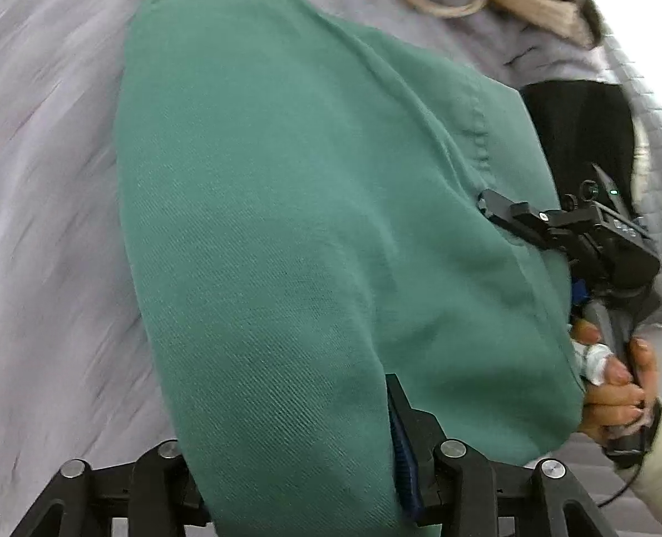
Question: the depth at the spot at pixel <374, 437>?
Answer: 3.1 in

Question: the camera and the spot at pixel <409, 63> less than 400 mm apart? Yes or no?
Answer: yes

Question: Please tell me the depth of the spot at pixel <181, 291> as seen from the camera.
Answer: 3.3 in

